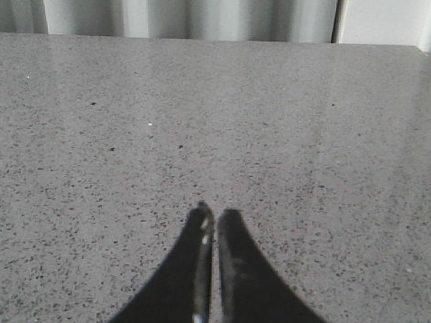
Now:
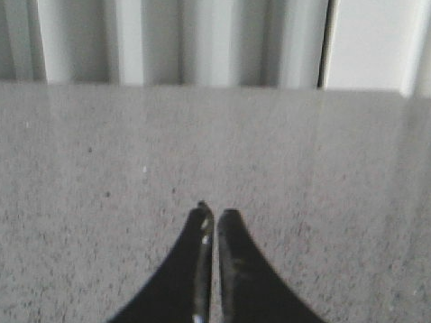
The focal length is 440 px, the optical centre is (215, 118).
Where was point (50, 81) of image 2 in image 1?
[51, 33]
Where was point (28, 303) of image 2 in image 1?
[30, 258]
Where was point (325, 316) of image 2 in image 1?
[340, 276]
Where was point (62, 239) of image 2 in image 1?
[65, 194]
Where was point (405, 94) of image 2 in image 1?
[424, 49]
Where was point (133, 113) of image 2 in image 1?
[138, 67]
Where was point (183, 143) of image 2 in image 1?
[190, 98]
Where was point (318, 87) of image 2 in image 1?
[332, 43]
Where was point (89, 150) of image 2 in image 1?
[93, 104]
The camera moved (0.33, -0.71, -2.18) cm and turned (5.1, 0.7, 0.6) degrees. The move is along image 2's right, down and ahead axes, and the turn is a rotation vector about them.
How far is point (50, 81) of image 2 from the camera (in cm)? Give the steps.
Match in image 1: (51, 33)
Lens distortion: small
Corrected for the turn = (51, 33) rotated by (-5.1, -0.7, -0.6) degrees = (46, 74)
Shift in y = 74 - 81 = -7 px, too small to triangulate
Estimated depth ≈ 67.3 cm
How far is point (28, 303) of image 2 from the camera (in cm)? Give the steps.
Match in image 1: (30, 258)
Lens distortion: small
Corrected for the turn = (30, 258) rotated by (-5.1, -0.7, -0.6) degrees = (19, 305)
Shift in x = 19 - 28 = -9 px, too small to triangulate
Estimated depth ≈ 28.6 cm
